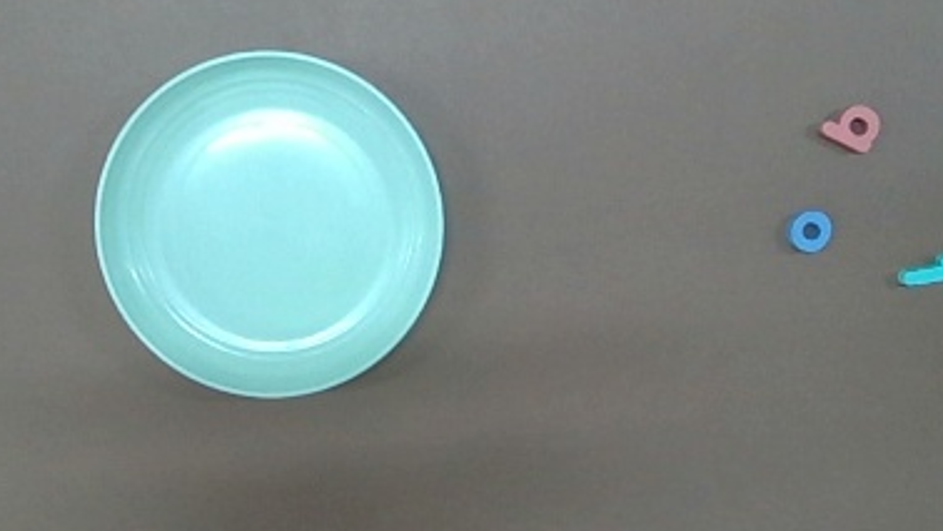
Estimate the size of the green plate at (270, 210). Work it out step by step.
Physical size ≈ 19.6 cm
Edges: (96, 224), (442, 224)
Apparent size = 442 − 96 = 346 px
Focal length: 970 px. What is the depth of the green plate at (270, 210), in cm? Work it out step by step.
Depth = focal length × physical size / apparent size = 970 × 19.6 / 346 = 54.9 cm
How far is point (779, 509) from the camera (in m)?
0.608
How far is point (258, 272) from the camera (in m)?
0.571
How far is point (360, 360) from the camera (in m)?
0.564
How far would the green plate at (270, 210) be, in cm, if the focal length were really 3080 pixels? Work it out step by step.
Depth = focal length × physical size / apparent size = 3080 × 19.6 / 346 = 174.5 cm
